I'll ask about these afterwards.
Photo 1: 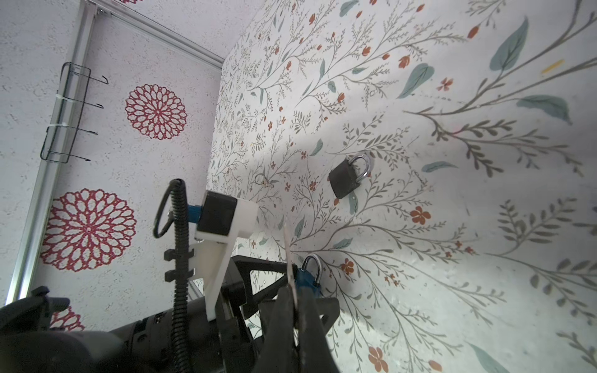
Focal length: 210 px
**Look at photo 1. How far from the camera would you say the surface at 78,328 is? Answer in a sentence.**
The depth is 555 mm.

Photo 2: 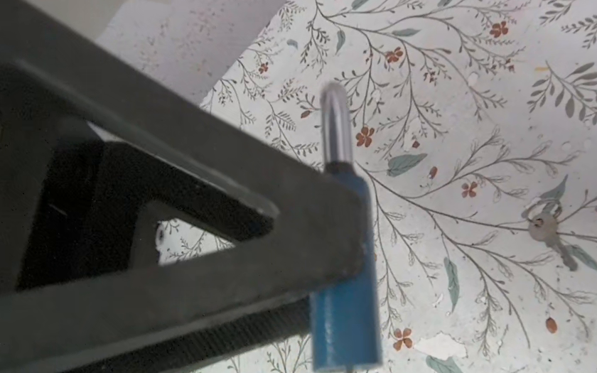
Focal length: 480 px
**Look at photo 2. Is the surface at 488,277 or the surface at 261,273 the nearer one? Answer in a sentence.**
The surface at 261,273 is closest.

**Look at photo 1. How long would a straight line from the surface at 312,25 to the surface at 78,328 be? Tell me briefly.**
Around 884 mm.

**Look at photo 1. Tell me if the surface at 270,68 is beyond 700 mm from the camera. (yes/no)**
no

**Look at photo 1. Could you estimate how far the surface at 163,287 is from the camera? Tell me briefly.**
Depth: 677 mm.

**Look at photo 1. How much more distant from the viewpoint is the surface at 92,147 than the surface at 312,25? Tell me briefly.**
Something like 254 mm.

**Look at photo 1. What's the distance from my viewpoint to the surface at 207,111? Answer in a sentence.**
It's about 791 mm away.

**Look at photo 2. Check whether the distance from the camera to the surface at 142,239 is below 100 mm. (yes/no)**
no

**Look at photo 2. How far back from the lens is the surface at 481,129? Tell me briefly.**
Approximately 327 mm.

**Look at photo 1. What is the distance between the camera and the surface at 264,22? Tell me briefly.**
Around 500 mm.

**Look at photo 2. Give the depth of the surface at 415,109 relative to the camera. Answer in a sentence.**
The surface at 415,109 sits about 373 mm away.

